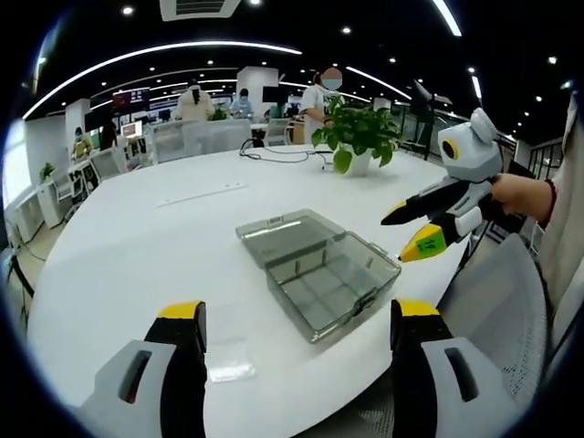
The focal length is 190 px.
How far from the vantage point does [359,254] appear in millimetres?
303

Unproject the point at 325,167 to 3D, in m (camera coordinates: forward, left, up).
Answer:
(0.821, -0.126, 0.223)

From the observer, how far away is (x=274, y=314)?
0.225m

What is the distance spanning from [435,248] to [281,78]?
6.370 meters

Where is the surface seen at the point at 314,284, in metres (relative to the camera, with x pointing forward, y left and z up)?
(0.273, -0.026, -0.098)

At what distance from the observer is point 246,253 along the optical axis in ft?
1.062

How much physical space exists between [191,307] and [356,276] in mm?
257

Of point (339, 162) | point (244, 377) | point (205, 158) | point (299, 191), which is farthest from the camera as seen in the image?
point (205, 158)

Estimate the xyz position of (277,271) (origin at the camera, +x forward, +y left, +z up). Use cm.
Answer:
(26.3, 2.6, -7.5)

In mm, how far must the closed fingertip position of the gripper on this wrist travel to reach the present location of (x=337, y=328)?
118

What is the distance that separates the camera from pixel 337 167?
692 millimetres

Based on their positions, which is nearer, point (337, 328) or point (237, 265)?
point (337, 328)

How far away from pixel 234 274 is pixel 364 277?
8.07 inches

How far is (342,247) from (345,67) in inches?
226.31

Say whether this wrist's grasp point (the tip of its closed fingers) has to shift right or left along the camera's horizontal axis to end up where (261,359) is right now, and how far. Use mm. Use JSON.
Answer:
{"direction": "left", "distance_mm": 43}

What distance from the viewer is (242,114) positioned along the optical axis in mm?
3412

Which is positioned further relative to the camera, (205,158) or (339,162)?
(205,158)

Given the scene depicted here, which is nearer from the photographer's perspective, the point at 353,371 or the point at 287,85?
the point at 353,371

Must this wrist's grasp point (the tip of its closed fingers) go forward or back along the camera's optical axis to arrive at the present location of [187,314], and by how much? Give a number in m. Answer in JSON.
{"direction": "back", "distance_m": 0.035}

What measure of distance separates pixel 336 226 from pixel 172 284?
0.974 ft

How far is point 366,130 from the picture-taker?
61.1 cm

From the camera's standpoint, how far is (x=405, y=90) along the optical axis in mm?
4062

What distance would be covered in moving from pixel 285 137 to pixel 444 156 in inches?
128.01

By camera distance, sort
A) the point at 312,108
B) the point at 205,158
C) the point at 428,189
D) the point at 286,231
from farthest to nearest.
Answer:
the point at 312,108
the point at 205,158
the point at 286,231
the point at 428,189

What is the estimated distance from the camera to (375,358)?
0.556 ft

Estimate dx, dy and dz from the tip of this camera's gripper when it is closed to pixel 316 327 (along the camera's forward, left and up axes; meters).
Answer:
(0.095, -0.021, -0.077)

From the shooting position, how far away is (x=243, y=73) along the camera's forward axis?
4.255 m
